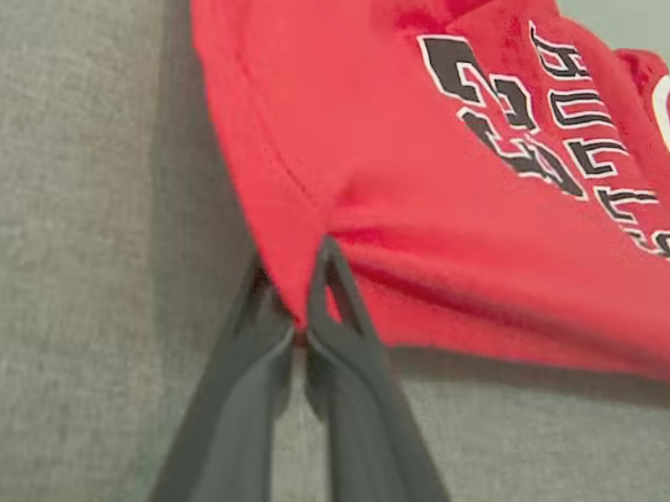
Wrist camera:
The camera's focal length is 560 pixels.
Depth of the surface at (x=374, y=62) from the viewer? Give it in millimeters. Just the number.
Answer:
232
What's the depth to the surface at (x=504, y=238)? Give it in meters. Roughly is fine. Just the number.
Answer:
0.19
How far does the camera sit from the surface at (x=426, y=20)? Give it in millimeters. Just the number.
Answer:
282
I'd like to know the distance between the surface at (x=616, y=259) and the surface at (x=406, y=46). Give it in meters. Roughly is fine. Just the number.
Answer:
0.13
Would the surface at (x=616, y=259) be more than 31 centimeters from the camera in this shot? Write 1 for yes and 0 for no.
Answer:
0
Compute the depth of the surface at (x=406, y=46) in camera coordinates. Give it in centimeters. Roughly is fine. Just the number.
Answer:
26
